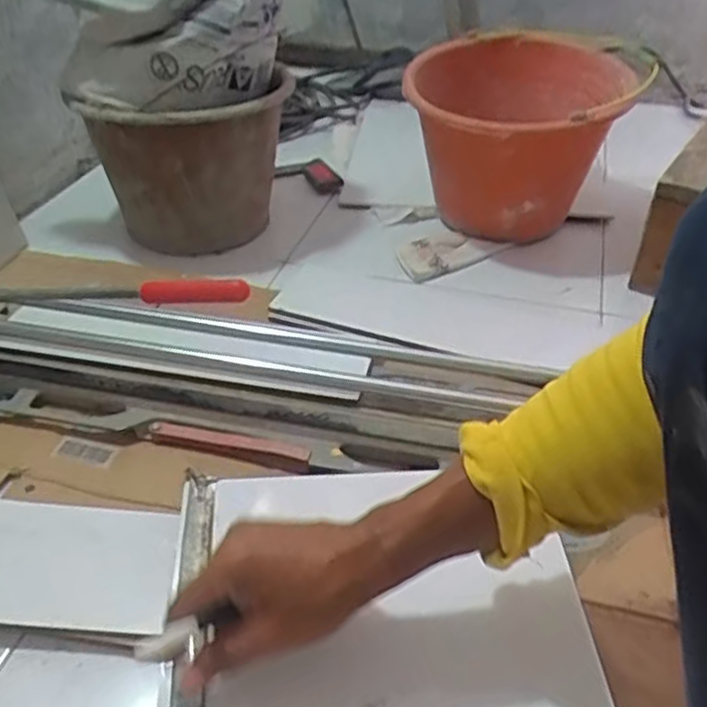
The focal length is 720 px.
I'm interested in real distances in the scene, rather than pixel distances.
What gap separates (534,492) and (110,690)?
32.0 centimetres

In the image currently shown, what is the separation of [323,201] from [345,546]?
75.0cm

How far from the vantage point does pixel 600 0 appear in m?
1.62

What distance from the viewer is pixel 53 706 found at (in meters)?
0.48

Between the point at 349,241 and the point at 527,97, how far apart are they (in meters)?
0.35

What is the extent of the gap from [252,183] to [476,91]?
351 mm

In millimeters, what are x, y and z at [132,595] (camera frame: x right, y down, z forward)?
(-163, 179, 531)

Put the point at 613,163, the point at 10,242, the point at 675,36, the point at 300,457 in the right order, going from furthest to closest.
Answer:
the point at 675,36, the point at 613,163, the point at 10,242, the point at 300,457

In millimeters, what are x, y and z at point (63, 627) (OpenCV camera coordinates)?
(-207, 195, 513)

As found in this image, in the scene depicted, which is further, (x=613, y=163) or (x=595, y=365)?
(x=613, y=163)

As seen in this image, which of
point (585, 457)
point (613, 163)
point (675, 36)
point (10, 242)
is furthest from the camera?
point (675, 36)

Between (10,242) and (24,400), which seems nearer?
(24,400)

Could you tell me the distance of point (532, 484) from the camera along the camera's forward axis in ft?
1.39

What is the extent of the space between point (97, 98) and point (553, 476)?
0.70m

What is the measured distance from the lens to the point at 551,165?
907 mm

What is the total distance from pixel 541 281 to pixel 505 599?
49.7cm

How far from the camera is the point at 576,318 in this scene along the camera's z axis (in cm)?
86.3

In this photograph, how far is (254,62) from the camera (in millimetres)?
899

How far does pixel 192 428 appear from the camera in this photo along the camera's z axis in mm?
671

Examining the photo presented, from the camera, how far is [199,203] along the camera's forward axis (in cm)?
90.8

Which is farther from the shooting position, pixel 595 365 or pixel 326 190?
pixel 326 190

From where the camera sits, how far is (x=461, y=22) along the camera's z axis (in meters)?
1.61

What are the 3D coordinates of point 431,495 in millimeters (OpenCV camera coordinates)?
(48, 87, 442)
